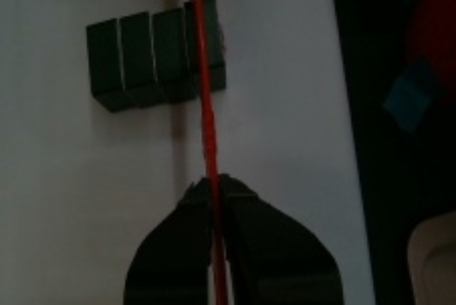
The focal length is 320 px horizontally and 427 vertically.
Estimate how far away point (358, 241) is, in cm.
20.6
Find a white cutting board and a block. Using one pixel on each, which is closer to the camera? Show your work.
White cutting board: at (73, 186), depth: about 23.0 cm
Block: at (107, 85), depth: about 19.4 cm
Comparison: 19.4 < 23.0
Answer: block
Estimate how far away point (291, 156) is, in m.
0.22
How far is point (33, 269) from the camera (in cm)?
22.5
